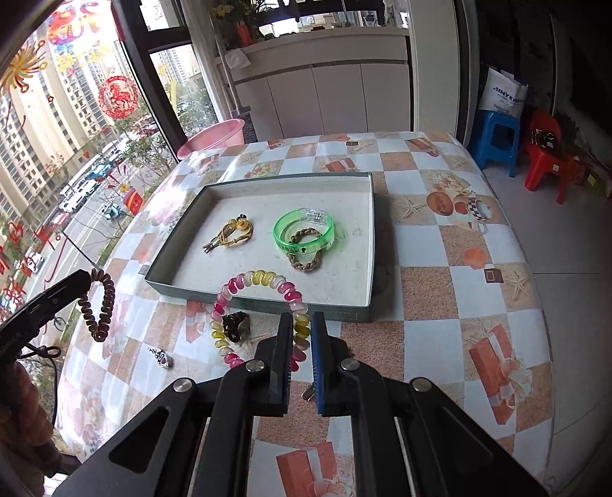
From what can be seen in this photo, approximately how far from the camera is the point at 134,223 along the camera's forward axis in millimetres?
425

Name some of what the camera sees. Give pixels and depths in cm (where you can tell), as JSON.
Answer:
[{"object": "pink-yellow spiral hair tie", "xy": [260, 306]}, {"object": "black hair clip", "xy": [235, 325], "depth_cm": 23.6}]

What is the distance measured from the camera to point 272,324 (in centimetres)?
24.4

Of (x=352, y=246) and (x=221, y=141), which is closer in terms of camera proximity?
(x=352, y=246)

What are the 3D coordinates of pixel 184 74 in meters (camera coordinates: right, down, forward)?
(-0.731, -1.190, 1.004)

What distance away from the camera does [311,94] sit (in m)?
1.189

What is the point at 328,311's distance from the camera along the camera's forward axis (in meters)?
0.214

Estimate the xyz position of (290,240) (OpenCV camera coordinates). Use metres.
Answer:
(-0.011, -0.026, 0.295)

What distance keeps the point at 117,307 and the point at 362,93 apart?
152.6 centimetres

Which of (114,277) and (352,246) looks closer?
(352,246)

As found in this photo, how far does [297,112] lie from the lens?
1318 mm

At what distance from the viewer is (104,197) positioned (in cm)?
74.8

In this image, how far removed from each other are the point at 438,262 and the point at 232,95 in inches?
62.71

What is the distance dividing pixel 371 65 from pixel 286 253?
135.7 cm

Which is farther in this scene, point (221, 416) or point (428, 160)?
point (428, 160)

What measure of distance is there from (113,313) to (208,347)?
0.210 meters

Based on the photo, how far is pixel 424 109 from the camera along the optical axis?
1003 mm

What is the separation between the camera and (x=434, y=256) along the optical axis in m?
0.248
